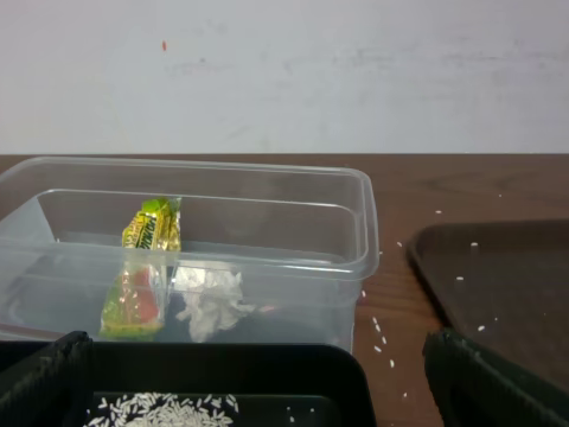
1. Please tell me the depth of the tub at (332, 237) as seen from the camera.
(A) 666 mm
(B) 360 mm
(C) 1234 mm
(B) 360 mm
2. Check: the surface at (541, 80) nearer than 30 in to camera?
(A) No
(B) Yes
(B) Yes
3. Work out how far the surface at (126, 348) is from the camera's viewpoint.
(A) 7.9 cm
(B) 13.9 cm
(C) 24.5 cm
(C) 24.5 cm
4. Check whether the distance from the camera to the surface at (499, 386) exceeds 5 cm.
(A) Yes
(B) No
(A) Yes
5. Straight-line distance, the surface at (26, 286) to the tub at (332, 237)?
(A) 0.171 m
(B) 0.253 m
(B) 0.253 m
